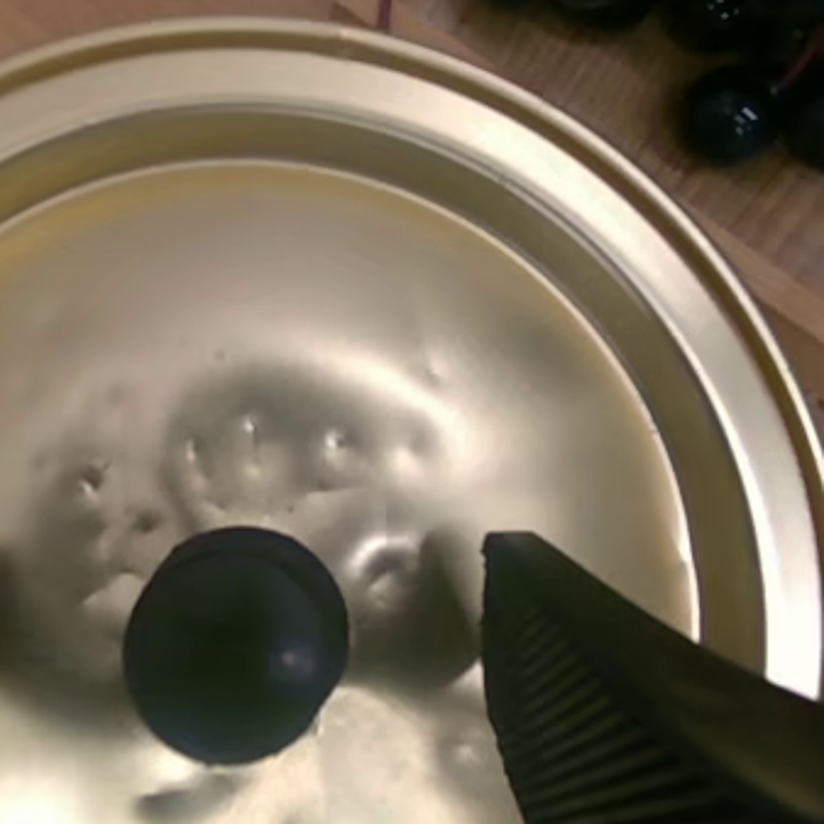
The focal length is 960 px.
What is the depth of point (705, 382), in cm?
13.7
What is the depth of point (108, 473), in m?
0.130
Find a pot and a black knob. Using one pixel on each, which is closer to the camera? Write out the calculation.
Pot: pixel (165, 282), depth: about 13.6 cm
Black knob: pixel (240, 632), depth: about 10.2 cm
Comparison: 10.2 < 13.6
Answer: black knob
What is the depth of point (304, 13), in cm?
21.9
